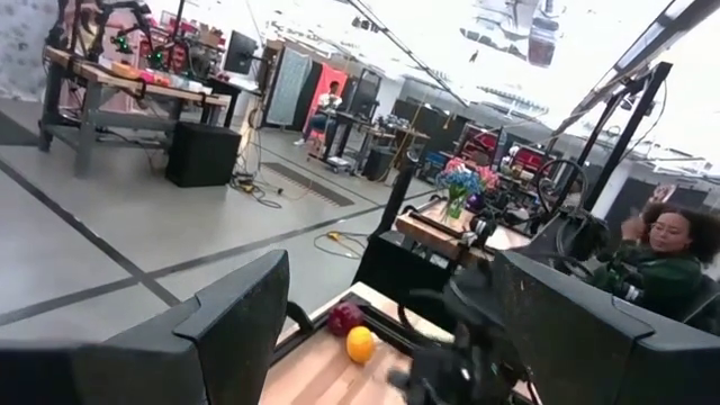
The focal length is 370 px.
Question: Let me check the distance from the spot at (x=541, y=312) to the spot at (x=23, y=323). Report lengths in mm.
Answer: approx 2173 mm

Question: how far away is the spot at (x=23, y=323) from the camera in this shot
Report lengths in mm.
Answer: Around 1565 mm.

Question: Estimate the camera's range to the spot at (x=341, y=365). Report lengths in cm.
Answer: 69.0 cm or so.

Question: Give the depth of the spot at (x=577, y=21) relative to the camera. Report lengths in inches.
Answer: It's 164.3 in away.

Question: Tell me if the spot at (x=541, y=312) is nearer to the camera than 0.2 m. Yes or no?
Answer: yes

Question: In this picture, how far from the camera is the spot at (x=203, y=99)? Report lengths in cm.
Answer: Depth: 348.5 cm.

